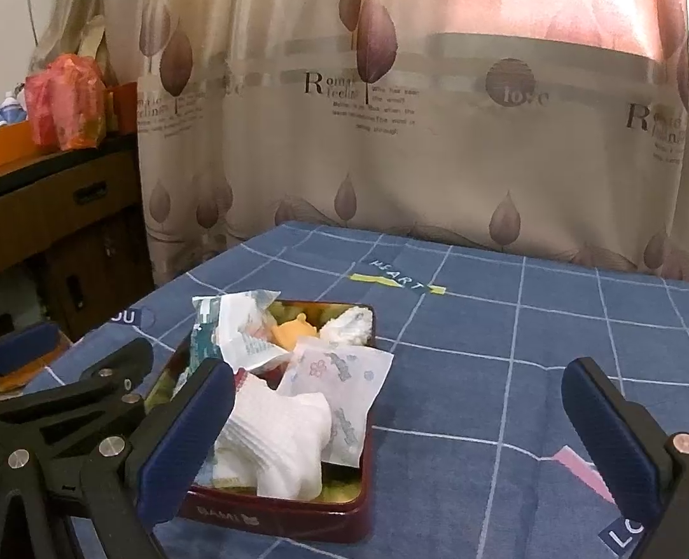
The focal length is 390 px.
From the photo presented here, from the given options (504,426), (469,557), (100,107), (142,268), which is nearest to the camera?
(469,557)

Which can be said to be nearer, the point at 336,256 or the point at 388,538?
the point at 388,538

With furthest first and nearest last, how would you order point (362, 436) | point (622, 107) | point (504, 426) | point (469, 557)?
point (622, 107)
point (504, 426)
point (362, 436)
point (469, 557)

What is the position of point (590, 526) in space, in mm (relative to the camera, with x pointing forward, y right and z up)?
(191, 159, -178)

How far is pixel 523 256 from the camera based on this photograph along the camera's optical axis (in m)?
0.59

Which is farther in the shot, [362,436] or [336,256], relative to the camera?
[336,256]

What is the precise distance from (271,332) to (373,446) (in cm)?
13.7

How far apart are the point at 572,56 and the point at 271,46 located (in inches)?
20.32

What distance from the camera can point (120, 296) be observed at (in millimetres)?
932

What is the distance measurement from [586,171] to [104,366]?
24.67 inches

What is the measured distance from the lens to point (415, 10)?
0.49 meters

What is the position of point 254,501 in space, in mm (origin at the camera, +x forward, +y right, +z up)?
(200, -56, -130)

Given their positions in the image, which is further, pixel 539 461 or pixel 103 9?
pixel 103 9

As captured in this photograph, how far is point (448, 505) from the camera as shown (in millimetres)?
233

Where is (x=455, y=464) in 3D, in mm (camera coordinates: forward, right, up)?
(265, 79, -142)

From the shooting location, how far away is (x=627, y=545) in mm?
167

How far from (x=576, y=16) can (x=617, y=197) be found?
0.966 ft

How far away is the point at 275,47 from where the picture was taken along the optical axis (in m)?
0.62

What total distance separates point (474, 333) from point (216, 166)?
65.1cm

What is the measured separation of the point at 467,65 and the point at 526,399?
0.47 m

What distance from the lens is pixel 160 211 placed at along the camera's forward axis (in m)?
0.77

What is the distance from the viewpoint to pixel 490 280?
53.5cm

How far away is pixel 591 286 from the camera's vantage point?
0.50 metres
